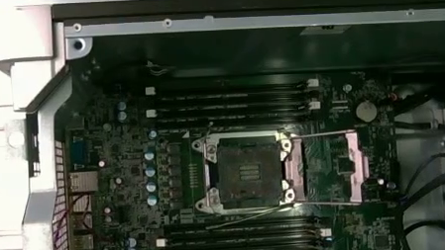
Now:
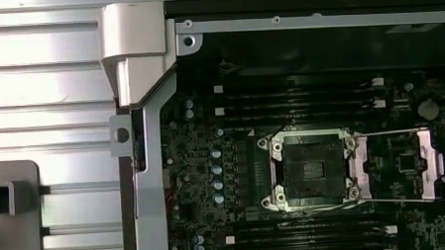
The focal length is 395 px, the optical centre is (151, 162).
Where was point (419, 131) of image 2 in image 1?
[348, 134]
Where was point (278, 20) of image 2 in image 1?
[168, 23]
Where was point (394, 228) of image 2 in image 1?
[328, 231]
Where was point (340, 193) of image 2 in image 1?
[276, 195]
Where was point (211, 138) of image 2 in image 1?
[145, 140]
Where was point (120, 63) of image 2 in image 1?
[11, 67]
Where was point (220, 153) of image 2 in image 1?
[153, 155]
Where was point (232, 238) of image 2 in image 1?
[162, 241]
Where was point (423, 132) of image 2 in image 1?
[351, 135]
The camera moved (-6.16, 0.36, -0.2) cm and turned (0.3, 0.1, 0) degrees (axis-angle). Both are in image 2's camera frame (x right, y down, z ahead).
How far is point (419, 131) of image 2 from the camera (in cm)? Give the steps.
In image 1: (348, 134)
Lens distortion: small
Without the rotation = (348, 134) rotated by (-0.3, -0.1, 0) degrees = (347, 136)
Disparity in x = 347 - 419 = -72 px
Pixels from centre = 347 - 151 = 196 px
Depth = (focal length · move right - pixels from centre · move ahead) / disparity = (395 · (-6.16) - 196 · (-0.2)) / (-72) = (-2433.2 - (-39.2)) / (-72) = -2394 / (-72) = 33.2 cm
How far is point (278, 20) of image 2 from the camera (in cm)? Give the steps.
In image 1: (168, 23)
Lens distortion: small
Without the rotation = (168, 23) rotated by (-0.3, -0.1, 0) degrees = (167, 25)
Disparity in x = 167 - 278 = -111 px
Pixels from centre = 167 - 151 = 16 px
Depth = (focal length · move right - pixels from centre · move ahead) / disparity = (395 · (-6.16) - 16 · (-0.2)) / (-111) = (-2433.2 - (-3.2)) / (-111) = -2430 / (-111) = 21.9 cm
